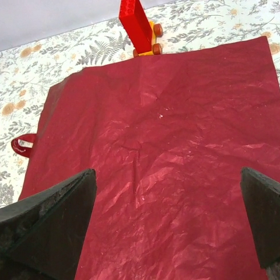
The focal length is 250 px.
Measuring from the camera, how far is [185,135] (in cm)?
45.3

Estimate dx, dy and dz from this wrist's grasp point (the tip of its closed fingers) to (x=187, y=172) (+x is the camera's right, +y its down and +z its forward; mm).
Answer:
(65, 36, 272)

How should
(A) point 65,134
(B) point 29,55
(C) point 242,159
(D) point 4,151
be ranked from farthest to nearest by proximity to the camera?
(B) point 29,55 → (D) point 4,151 → (A) point 65,134 → (C) point 242,159

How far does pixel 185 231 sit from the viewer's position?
0.379 metres

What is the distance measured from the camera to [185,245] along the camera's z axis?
37.0cm

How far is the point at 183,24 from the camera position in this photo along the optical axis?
1.918ft

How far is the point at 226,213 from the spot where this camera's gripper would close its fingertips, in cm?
26.3

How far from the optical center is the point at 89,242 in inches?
17.20

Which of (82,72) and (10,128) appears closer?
(82,72)

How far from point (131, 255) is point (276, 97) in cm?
35.8

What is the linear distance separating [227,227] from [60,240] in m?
0.313

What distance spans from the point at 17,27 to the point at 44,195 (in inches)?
32.68

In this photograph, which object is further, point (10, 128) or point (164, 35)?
point (10, 128)

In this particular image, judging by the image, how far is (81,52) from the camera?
0.688 meters

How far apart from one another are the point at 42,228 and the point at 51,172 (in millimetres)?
473

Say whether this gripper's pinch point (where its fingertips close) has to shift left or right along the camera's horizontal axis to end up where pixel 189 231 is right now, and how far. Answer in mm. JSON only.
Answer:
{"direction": "right", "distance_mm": 60}

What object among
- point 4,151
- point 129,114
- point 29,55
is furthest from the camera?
point 29,55

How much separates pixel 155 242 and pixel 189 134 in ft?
0.630

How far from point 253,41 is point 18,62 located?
653 mm

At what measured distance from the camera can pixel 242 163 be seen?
0.389 meters

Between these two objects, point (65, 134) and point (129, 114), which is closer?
point (129, 114)

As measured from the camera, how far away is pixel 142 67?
548mm

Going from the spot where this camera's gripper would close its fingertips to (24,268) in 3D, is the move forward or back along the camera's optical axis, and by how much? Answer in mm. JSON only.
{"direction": "back", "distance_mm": 68}

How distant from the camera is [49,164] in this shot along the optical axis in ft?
1.809

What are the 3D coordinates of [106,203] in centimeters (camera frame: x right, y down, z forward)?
(-5.9, 11.3, 45.8)

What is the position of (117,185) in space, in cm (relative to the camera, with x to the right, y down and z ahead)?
(-3.9, 8.2, 46.4)

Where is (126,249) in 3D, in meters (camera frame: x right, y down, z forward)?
(-0.021, 0.176, 0.406)
